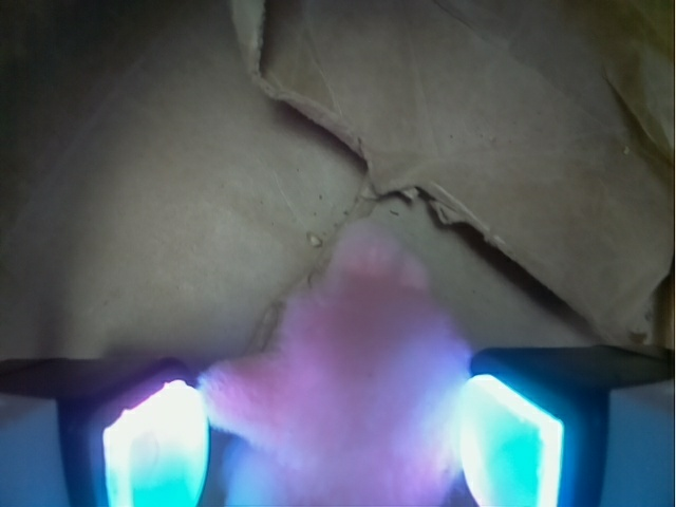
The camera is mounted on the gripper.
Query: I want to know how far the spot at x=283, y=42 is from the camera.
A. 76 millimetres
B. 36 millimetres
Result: A
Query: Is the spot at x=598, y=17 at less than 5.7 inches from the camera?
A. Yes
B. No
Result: A
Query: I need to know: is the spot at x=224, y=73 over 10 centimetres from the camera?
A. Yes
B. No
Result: B
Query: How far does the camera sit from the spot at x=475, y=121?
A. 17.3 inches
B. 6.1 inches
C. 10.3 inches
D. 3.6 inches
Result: D
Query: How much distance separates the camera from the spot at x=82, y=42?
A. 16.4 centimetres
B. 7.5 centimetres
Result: B
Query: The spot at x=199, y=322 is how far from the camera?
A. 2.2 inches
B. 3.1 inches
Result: B
